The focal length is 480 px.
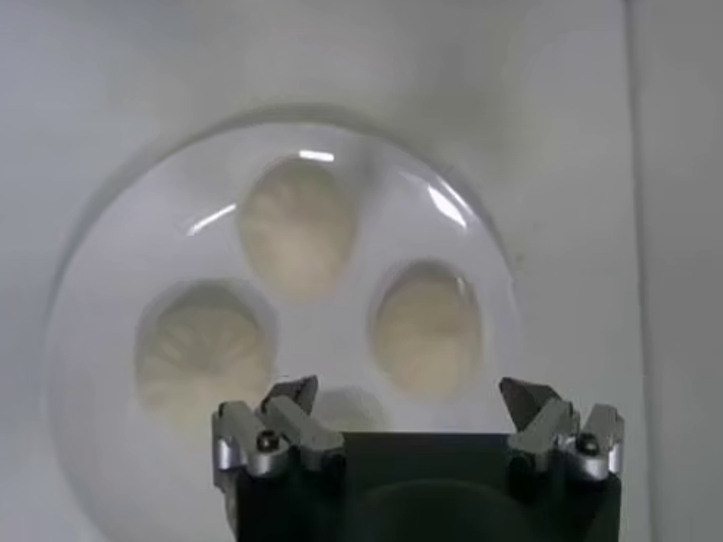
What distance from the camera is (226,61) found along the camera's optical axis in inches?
13.06

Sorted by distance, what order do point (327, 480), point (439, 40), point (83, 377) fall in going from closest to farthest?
point (327, 480) → point (83, 377) → point (439, 40)

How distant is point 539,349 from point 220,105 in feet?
0.970

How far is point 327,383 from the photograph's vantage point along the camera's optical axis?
0.342 m

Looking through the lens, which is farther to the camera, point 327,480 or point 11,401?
point 11,401

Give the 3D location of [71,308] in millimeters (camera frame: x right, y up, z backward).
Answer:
(-175, -23, -301)

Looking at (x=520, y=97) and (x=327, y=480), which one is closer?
(x=327, y=480)

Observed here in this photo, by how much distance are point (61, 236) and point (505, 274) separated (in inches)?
11.98

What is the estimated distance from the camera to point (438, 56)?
361mm

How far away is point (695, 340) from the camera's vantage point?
37.2 cm

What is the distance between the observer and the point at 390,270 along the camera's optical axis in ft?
1.149

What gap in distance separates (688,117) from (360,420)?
35.9 cm

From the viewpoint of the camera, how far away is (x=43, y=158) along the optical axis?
1.018 ft

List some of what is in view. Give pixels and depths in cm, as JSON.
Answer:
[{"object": "plate", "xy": [103, 251], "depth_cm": 30.3}, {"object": "steamed baozi", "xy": [296, 230], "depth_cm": 33.5}]

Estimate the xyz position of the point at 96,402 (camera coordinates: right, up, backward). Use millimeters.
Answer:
(-165, -82, -308)

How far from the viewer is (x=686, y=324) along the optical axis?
381 millimetres

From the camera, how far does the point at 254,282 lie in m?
0.331

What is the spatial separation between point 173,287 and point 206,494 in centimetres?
13.8
